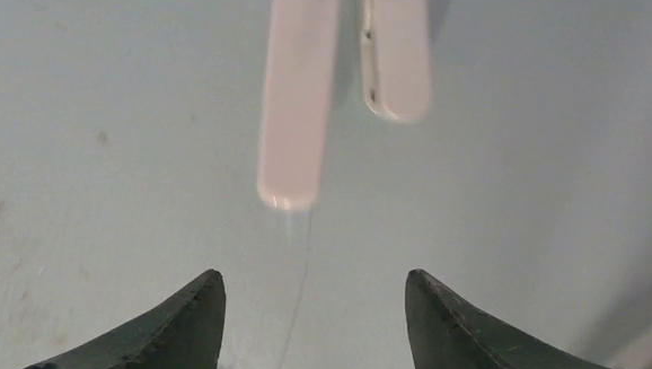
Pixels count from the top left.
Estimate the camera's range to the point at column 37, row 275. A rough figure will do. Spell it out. twenty-six centimetres
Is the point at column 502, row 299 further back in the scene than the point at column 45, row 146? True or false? true
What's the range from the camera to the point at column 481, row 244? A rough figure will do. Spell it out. twenty-seven centimetres
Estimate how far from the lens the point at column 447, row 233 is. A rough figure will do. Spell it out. twenty-seven centimetres
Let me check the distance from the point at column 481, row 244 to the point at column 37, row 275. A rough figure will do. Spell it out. twenty-five centimetres
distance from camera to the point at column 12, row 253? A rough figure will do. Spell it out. twenty-five centimetres
